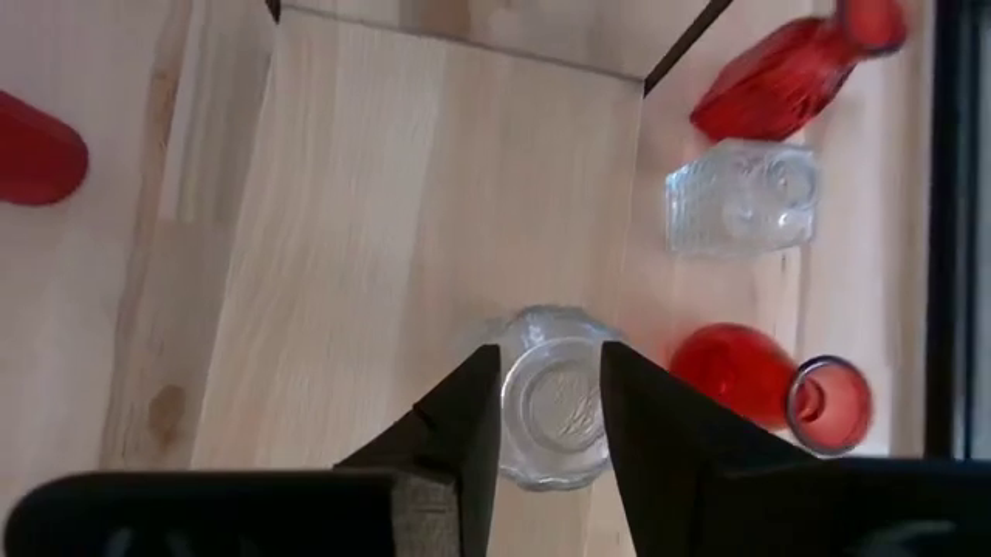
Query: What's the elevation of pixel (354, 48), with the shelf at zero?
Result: Pixel (354, 48) is 0.0 cm above the shelf.
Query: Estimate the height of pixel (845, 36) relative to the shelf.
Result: Relative to the shelf, the height of pixel (845, 36) is 6.0 cm.
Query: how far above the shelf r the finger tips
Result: The tool tip's height over the shelf is 15.1 cm.
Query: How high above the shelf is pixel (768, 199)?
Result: Measured up from the shelf, pixel (768, 199) is at 3.3 cm.
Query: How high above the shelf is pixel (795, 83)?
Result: Pixel (795, 83) is 2.7 cm above the shelf.
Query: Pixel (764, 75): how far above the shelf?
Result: Measured up from the shelf, pixel (764, 75) is at 1.8 cm.
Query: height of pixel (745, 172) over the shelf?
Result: Measured up from the shelf, pixel (745, 172) is at 2.9 cm.
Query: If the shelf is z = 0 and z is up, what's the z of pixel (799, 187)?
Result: Pixel (799, 187) is 3.2 cm above the shelf.
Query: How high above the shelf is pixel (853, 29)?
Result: Relative to the shelf, the height of pixel (853, 29) is 6.3 cm.
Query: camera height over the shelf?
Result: The lens's height over the shelf is 25.9 cm.
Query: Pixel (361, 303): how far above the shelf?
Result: Measured up from the shelf, pixel (361, 303) is at 0.0 cm.
